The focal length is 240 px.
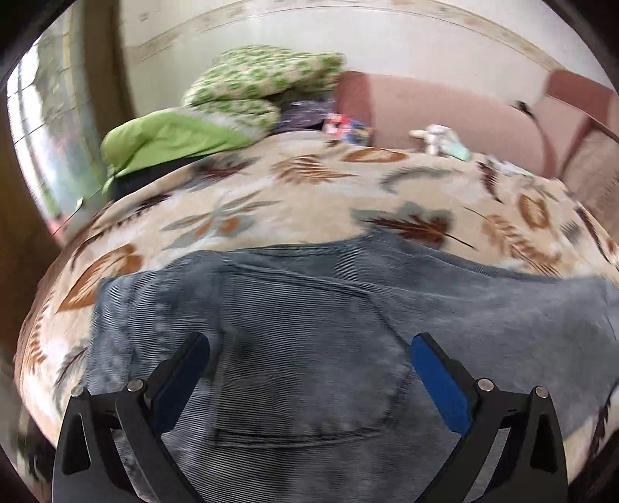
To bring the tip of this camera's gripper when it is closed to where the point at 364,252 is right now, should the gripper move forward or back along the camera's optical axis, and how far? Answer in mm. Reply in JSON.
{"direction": "forward", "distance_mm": 75}

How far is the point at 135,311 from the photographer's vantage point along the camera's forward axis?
5.47 inches

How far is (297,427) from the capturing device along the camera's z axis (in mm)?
109

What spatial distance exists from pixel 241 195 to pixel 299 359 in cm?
28.7

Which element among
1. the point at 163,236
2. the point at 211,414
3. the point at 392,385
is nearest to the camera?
the point at 211,414

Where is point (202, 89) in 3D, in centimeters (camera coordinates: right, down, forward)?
(-24.5, -40.7, 39.5)

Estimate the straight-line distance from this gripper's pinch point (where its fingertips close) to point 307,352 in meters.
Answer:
0.02

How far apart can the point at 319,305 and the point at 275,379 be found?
54mm

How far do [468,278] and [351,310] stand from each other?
128mm

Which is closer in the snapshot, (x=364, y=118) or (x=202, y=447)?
(x=202, y=447)

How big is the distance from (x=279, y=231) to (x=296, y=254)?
7.6 cm

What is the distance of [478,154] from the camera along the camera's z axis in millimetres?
487

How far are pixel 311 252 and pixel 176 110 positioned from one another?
0.47 meters

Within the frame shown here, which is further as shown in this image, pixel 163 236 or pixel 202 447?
pixel 163 236

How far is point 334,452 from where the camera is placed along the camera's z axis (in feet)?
0.32

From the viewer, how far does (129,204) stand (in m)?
0.35

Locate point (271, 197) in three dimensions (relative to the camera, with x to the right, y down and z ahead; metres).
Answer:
(-0.053, -0.100, 0.334)

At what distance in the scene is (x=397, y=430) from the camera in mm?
106

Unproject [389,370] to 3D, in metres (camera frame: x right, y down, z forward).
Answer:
(0.052, 0.067, 0.137)

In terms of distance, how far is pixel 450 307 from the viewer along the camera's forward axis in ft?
0.53

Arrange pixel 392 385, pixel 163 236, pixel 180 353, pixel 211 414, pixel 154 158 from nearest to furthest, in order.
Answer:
pixel 180 353
pixel 211 414
pixel 392 385
pixel 163 236
pixel 154 158

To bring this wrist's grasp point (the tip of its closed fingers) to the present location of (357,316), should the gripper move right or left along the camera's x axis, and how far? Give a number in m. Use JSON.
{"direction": "right", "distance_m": 0.033}

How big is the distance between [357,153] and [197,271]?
1.526 feet

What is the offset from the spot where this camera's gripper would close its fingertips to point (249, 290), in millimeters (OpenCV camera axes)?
(-37, -20, 15)

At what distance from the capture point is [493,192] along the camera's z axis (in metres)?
0.35

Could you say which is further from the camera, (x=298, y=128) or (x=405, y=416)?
(x=298, y=128)

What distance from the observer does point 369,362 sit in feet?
0.46
